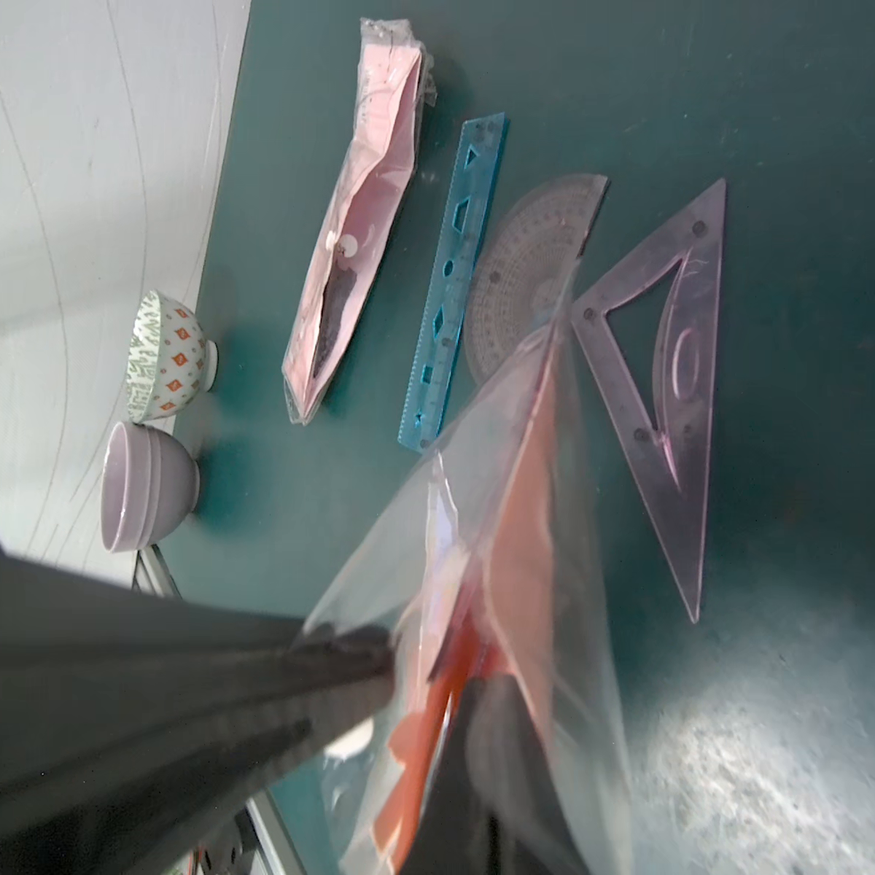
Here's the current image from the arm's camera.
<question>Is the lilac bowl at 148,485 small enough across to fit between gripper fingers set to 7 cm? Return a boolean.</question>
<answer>False</answer>
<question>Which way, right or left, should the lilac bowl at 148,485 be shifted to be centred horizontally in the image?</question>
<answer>Right.</answer>
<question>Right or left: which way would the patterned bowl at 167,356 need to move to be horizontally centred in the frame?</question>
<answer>Right.</answer>
